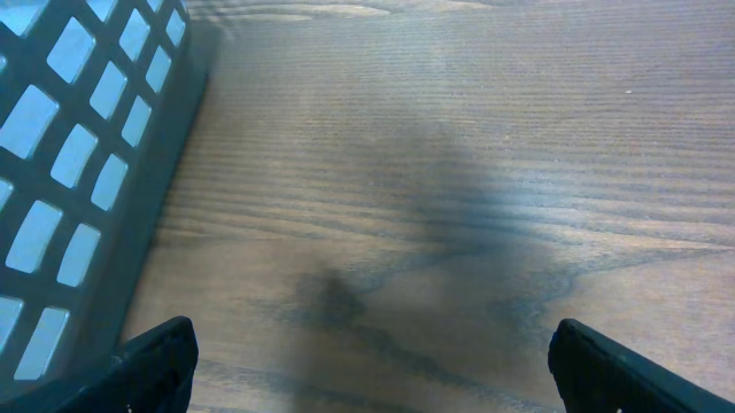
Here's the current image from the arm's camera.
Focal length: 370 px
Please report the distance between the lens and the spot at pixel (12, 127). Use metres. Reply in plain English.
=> The range from the camera to the spot at pixel (12, 127) is 0.13m.
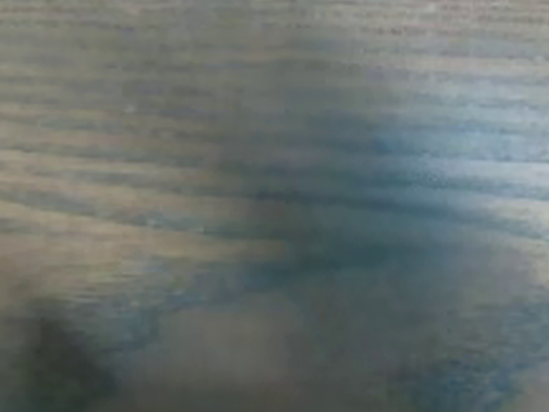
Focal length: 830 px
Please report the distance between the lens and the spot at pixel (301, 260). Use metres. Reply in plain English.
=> The range from the camera to the spot at pixel (301, 260) is 0.19m.
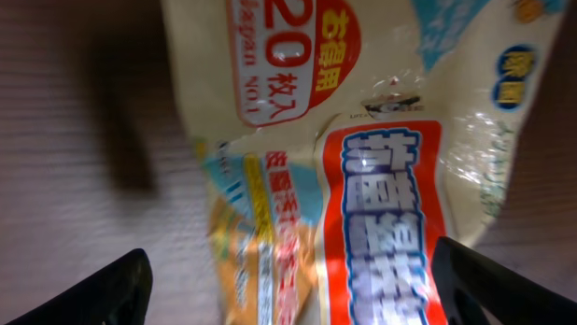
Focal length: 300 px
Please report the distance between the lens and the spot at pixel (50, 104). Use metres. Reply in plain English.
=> The range from the camera to the spot at pixel (50, 104) is 0.09m.
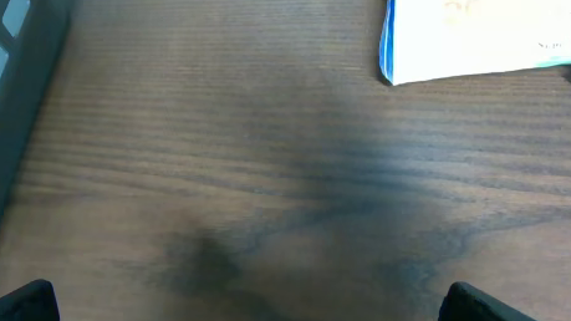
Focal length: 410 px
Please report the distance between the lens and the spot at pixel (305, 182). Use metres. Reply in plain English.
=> The range from the camera to the spot at pixel (305, 182) is 0.20m.
